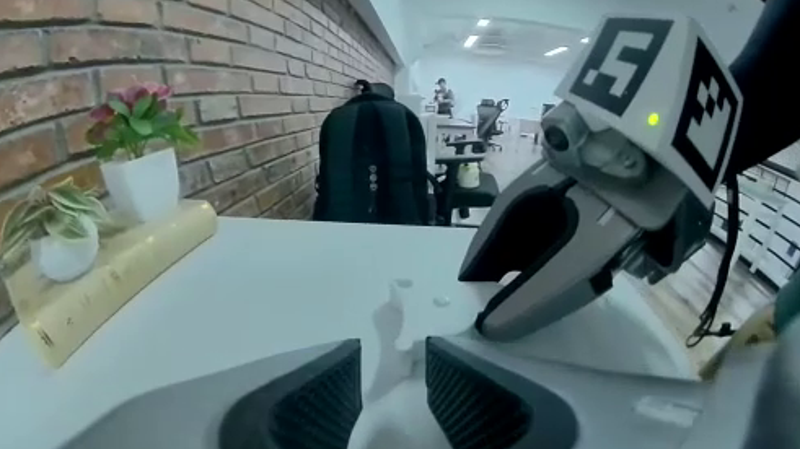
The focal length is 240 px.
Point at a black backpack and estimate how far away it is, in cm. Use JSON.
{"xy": [370, 140], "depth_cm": 66.8}
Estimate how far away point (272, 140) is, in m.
0.62
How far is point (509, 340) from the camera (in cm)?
12.8
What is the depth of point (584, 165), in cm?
12.1
